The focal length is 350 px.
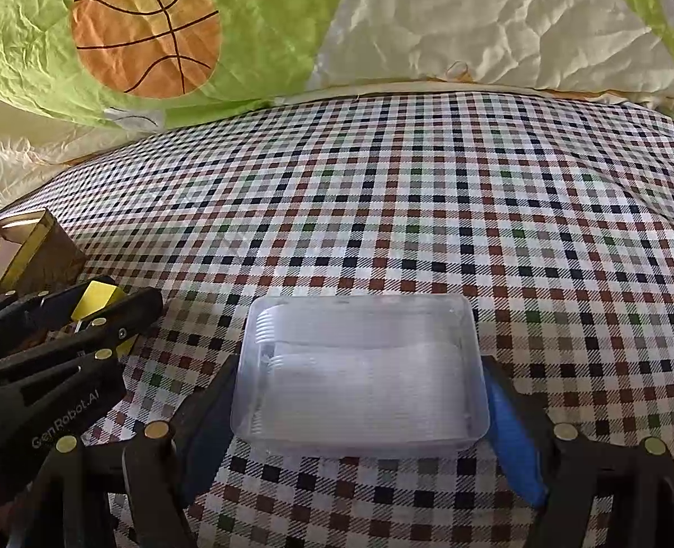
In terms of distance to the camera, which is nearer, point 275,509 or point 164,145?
point 275,509

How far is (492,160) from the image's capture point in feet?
0.624

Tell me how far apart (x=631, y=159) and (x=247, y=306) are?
0.269m

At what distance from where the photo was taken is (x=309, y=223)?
0.611ft

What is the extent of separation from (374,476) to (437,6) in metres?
0.286

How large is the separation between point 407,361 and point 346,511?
0.186 ft

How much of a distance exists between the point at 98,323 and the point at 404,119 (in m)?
0.237

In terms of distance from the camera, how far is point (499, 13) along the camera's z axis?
0.601 feet

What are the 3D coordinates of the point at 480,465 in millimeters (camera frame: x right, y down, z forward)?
(48, 66, 96)

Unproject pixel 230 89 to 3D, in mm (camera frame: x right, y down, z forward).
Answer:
(-95, -160, 259)

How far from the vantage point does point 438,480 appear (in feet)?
0.317

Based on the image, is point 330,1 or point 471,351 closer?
point 471,351

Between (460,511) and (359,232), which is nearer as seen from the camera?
(460,511)

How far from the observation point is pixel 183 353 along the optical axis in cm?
14.8

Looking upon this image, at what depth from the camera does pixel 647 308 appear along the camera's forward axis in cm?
11.1

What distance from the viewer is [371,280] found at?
0.502ft

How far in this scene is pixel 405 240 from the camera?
0.539ft

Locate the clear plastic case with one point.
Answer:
(364, 376)
